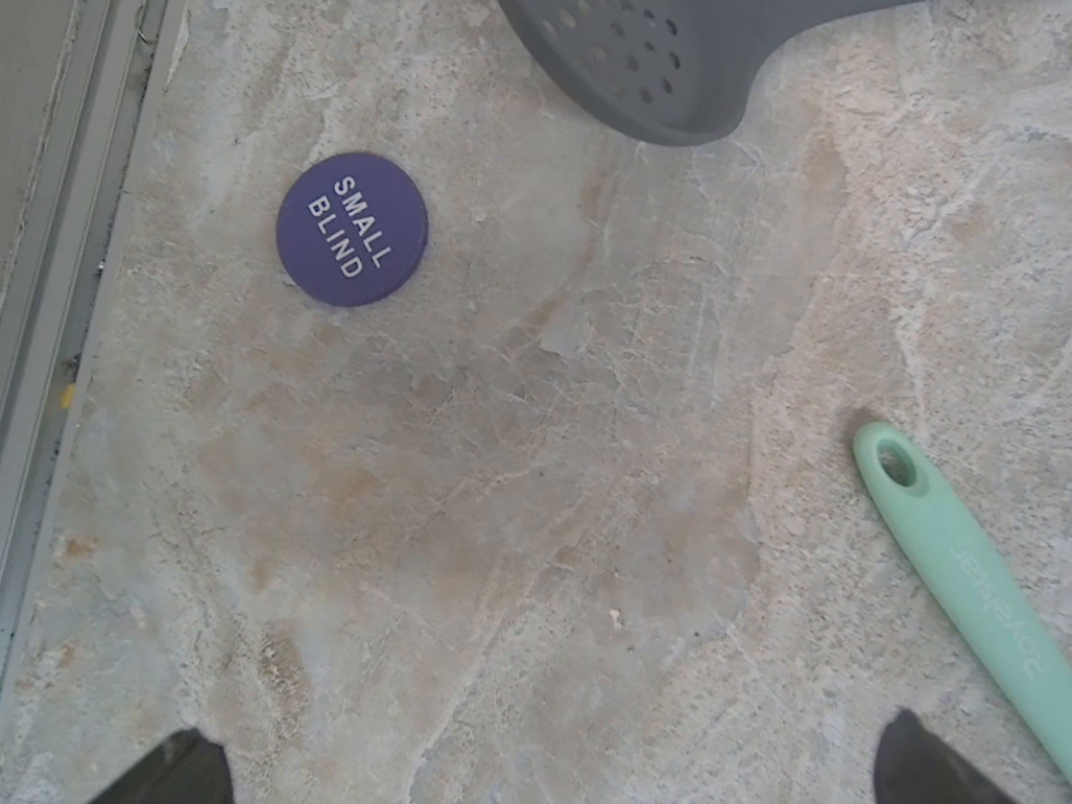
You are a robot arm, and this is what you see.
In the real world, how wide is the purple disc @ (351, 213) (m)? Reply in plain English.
I'd put it at 0.046 m.
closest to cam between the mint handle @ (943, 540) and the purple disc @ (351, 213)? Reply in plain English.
The mint handle is closer.
